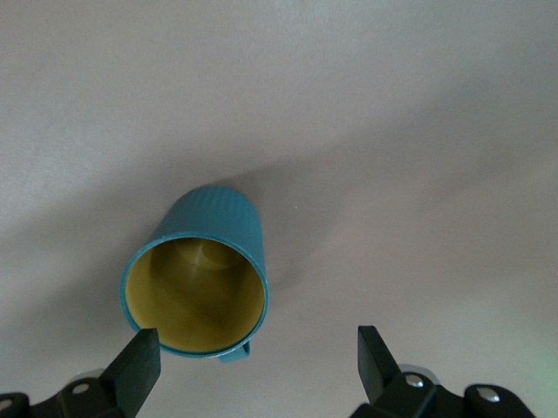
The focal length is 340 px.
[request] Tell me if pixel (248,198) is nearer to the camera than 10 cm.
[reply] Nope.
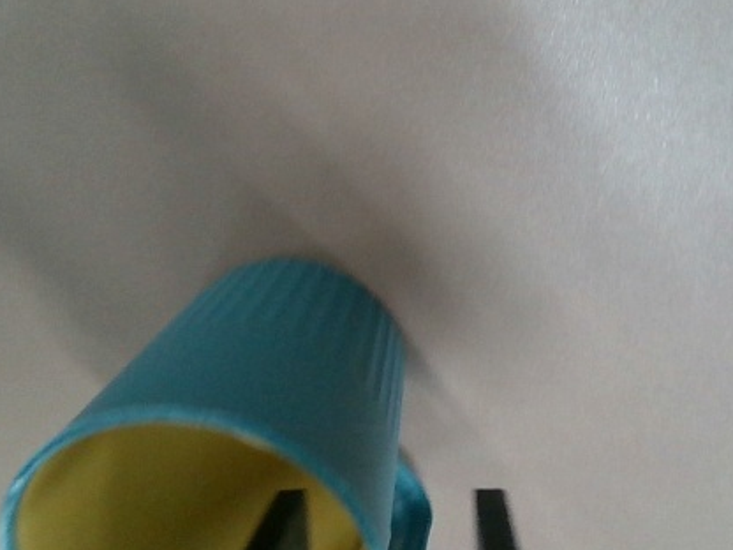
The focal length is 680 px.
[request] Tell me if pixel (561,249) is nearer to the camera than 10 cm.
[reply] Nope.
